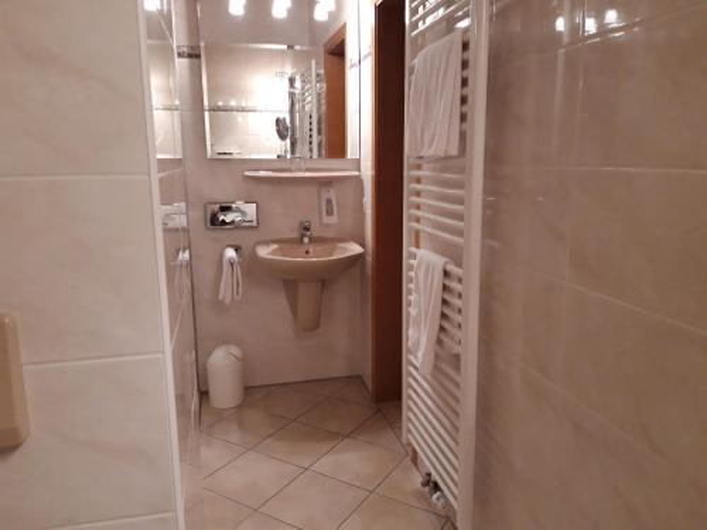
Question: how long is the small white waste bin at (x=225, y=376)
[feet] Round it.
Answer: That's around 1 foot.

Question: I want to know how far the small white waste bin at (x=225, y=376) is from the white towel on rail at (x=426, y=308). [feet] Round it.
Answer: It comes to 4 feet.

Question: Planning a pinch grasp: is the small white waste bin at (x=225, y=376) narrower than the 0.3 feet finger gap? (yes/no)
Answer: no

Question: Which one is closer to the lens, the white towel on rail at (x=426, y=308) or the small white waste bin at (x=225, y=376), in this image?
Answer: Going with the white towel on rail.

